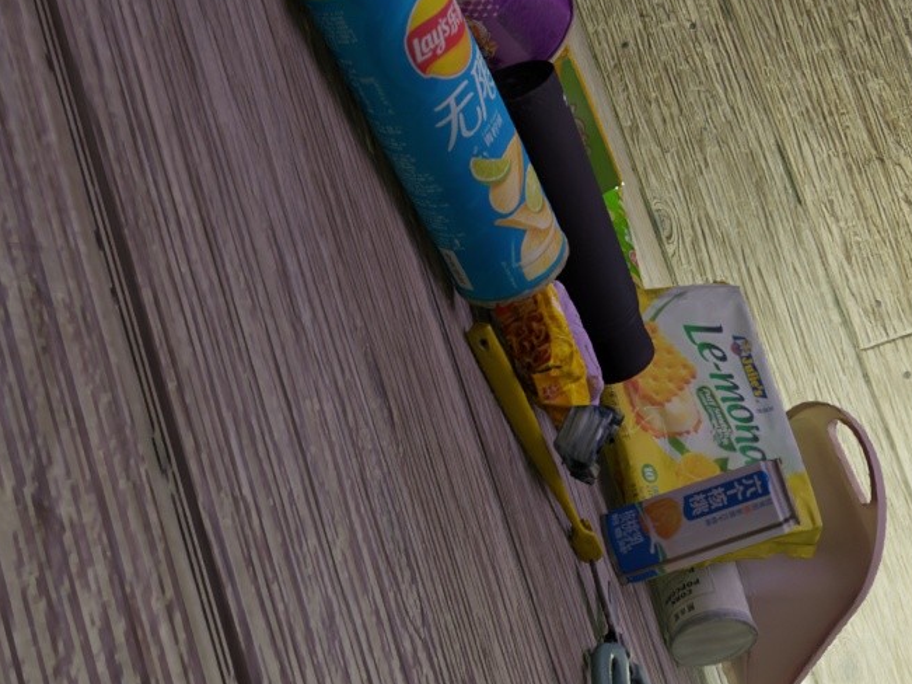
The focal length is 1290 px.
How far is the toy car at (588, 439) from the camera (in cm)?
78.0
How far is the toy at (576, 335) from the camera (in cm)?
88.6
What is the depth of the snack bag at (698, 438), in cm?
104.5
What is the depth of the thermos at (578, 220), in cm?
93.7
